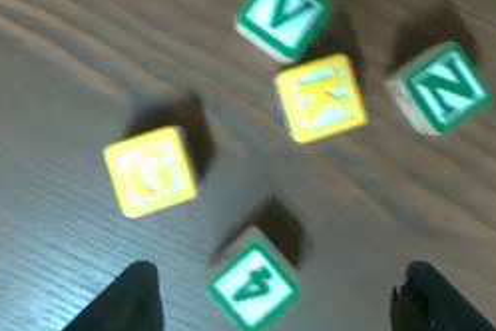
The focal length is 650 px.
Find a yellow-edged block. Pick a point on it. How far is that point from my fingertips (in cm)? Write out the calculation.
Where the fingertips would meet: at (266, 299), depth ≈ 9.5 cm
Yellow-edged block: at (152, 170), depth ≈ 26.1 cm
Forward = object depth - fingertip depth = 26.1 - 9.5 = 16.6 cm
Right of the fingertips ≈ -4.8 cm
Down from the fingertips ≈ 0.7 cm
Total distance = √(forward² + right² + down²) = √(16.6² + (-4.8)² + 0.7²) = 17.3 cm
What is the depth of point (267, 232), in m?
0.293
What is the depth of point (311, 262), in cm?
29.3
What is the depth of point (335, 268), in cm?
29.3
